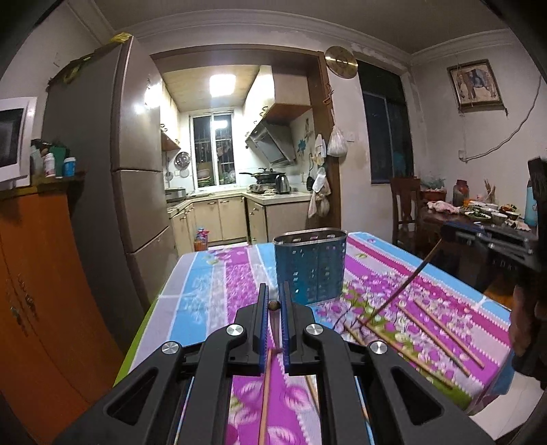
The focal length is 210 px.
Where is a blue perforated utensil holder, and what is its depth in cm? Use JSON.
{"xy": [311, 267], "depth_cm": 39.7}
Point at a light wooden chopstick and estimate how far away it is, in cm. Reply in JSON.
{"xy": [265, 394], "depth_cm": 22.2}
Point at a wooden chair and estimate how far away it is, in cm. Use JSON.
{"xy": [405, 209], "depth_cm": 185.3}
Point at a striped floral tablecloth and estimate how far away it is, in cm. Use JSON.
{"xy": [205, 291], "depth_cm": 50.4}
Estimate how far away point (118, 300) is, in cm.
75.8
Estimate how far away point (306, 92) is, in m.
1.662
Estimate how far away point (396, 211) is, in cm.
184.5
